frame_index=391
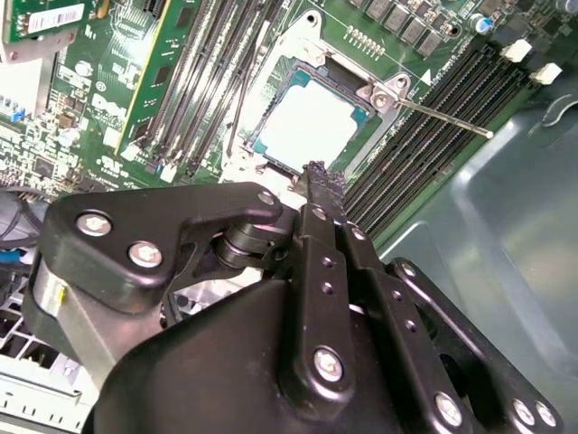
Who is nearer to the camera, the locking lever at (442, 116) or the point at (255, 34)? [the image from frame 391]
locking lever at (442, 116)
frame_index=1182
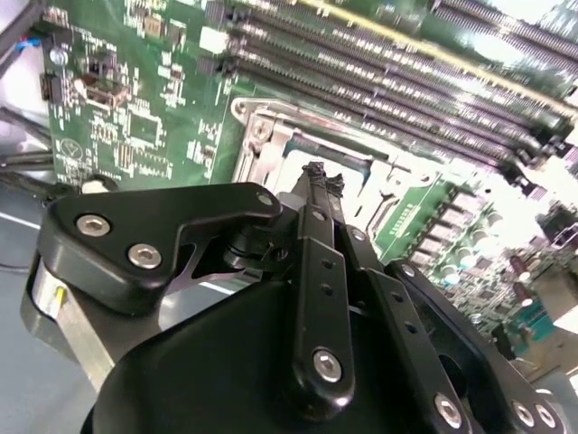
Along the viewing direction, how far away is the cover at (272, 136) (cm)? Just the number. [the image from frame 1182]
16.8
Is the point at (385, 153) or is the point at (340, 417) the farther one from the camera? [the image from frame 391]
point at (385, 153)
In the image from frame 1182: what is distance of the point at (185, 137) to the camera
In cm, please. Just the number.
18.1
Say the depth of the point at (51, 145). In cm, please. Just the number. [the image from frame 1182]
20.7
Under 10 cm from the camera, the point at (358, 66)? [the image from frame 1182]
No
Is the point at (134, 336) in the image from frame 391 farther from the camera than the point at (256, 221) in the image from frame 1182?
No
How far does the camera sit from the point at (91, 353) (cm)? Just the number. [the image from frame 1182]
6.7
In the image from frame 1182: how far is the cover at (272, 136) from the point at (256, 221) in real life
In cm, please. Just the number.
7.4
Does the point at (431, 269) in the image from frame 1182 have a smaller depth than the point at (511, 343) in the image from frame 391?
No
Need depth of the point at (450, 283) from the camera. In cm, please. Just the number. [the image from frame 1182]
20.2
